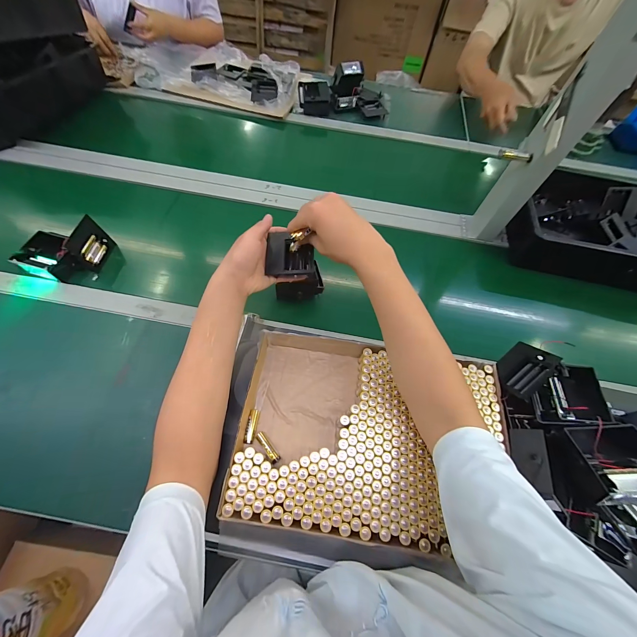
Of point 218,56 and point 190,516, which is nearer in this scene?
point 190,516

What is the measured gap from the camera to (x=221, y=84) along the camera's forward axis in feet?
2.914

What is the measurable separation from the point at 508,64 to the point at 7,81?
158.4cm

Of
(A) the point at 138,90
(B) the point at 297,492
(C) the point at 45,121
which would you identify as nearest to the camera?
(B) the point at 297,492

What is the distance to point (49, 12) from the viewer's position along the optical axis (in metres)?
0.664

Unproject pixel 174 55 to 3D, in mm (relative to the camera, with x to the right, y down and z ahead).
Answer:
(-575, -1047, 1094)

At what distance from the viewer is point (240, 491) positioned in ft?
1.135

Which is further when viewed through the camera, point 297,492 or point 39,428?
point 39,428

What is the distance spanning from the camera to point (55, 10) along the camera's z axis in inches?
26.66

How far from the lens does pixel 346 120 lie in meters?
0.910

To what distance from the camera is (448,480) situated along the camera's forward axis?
0.285 m

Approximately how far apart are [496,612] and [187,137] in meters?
1.534

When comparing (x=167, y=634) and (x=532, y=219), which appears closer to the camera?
(x=167, y=634)

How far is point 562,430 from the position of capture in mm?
373

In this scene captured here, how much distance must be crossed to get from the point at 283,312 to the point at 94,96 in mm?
969

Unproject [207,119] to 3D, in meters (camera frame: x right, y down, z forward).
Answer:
(-0.457, -0.817, 1.125)

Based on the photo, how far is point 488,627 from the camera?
19.4cm

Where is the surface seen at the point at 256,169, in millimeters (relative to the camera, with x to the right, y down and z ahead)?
(-325, -775, 1427)

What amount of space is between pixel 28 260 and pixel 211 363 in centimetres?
46.5

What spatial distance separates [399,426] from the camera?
39.3 cm

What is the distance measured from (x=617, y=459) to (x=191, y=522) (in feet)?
1.756

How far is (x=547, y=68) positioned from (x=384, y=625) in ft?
5.607

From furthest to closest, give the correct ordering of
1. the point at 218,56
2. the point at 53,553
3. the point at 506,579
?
1. the point at 218,56
2. the point at 53,553
3. the point at 506,579
